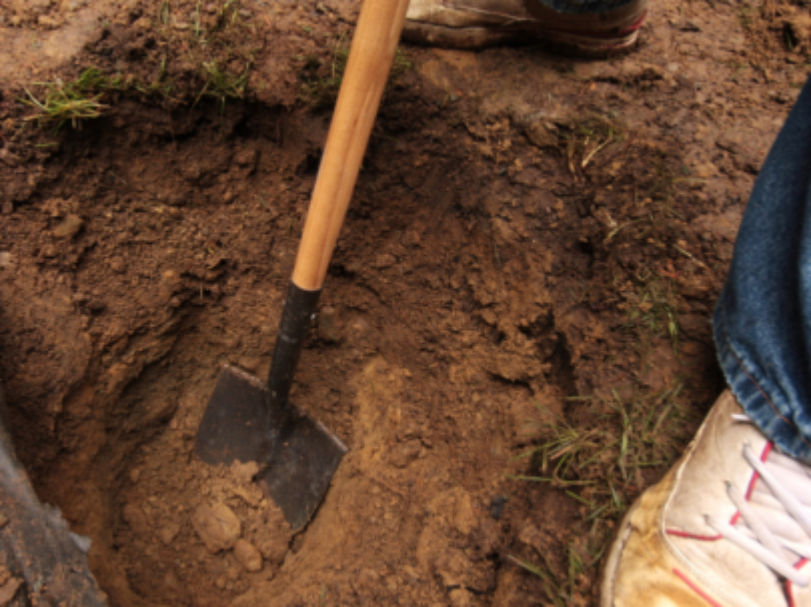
* **measured depth of the metal shovel blade at column 255, row 443 (meters):** 0.69
